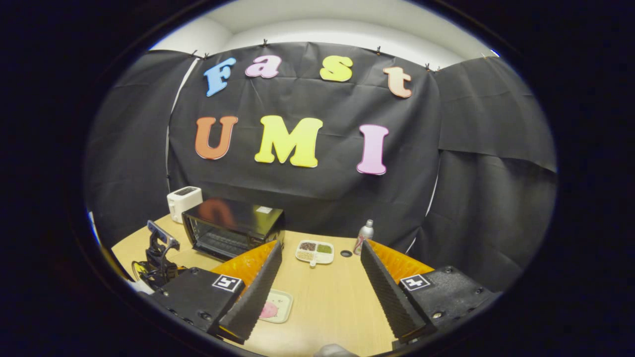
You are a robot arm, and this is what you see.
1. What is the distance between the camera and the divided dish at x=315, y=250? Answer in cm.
60.6 centimeters
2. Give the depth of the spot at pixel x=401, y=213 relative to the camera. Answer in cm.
80.6 centimeters
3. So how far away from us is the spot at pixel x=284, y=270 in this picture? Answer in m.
0.475 meters
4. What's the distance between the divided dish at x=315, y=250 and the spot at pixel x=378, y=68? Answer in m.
1.237 meters
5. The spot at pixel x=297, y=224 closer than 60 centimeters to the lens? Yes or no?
No
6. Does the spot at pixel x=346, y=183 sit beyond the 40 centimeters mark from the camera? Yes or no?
Yes
